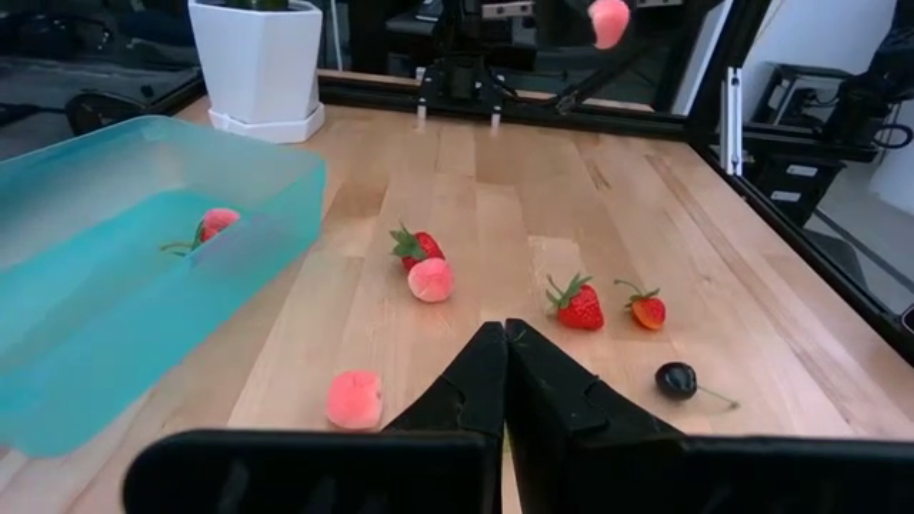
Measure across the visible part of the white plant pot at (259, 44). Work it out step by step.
True span ≈ 11.8 cm
Edges: (203, 71), (314, 70)
Span in pixels = √((314 - 203)² + (71 - 70)²) = 111 px
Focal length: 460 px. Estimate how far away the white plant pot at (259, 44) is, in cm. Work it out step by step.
Depth = focal length · true span / span in pixels = 460 · 11.8 / 111 = 48.9 cm
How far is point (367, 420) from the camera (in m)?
0.246
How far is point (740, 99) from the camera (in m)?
0.634
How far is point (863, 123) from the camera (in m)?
0.684
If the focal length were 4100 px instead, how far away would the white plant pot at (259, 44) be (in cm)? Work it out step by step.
Depth = focal length · true span / span in pixels = 4100 · 11.8 / 111 = 435.9 cm
